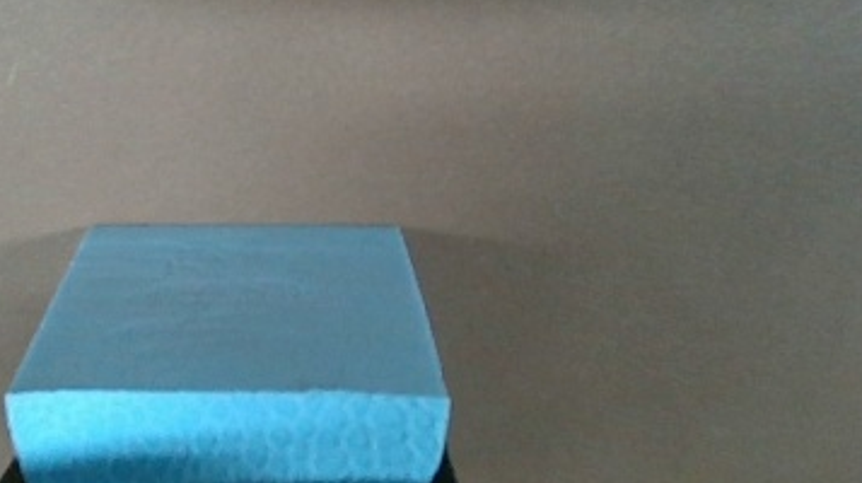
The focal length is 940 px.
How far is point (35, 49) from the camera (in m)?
0.169
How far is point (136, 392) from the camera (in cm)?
11.9
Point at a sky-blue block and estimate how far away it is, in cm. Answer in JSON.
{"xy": [228, 406], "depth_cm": 12.0}
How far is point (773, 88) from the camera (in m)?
0.173
